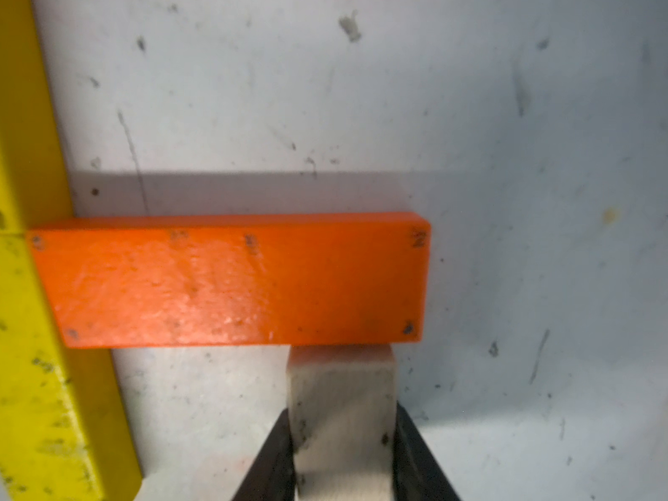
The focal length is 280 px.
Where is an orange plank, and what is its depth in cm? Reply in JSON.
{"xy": [271, 278], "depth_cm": 6.5}
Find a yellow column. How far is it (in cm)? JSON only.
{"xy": [41, 391], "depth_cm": 7.4}
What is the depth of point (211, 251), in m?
0.063
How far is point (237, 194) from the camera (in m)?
0.073
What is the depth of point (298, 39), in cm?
6.3
